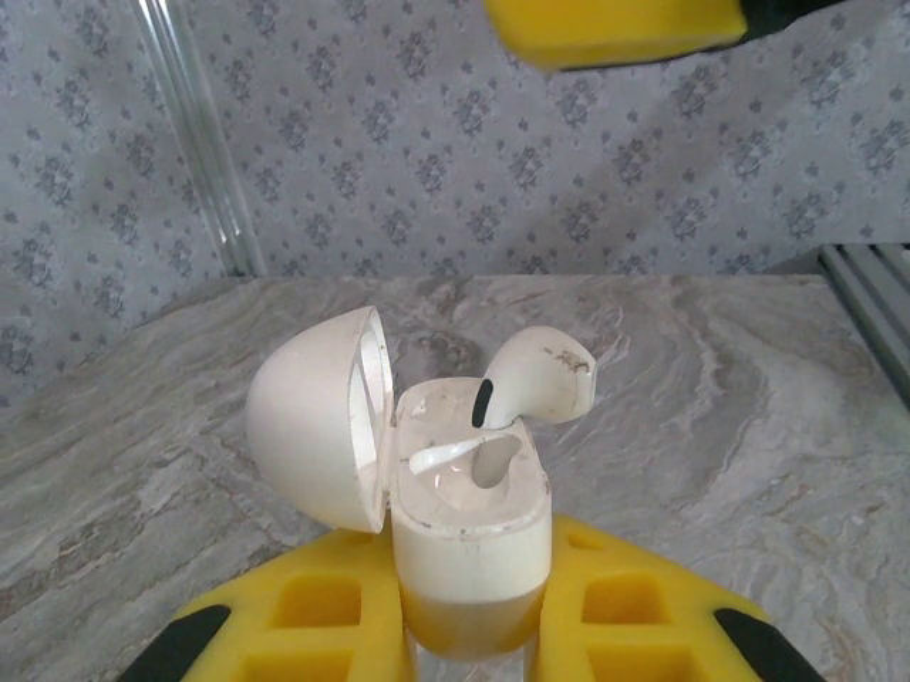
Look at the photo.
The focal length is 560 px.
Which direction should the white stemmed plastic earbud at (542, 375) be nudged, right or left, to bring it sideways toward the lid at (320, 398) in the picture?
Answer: left
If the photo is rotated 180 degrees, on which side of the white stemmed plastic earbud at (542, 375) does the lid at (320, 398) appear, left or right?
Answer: right
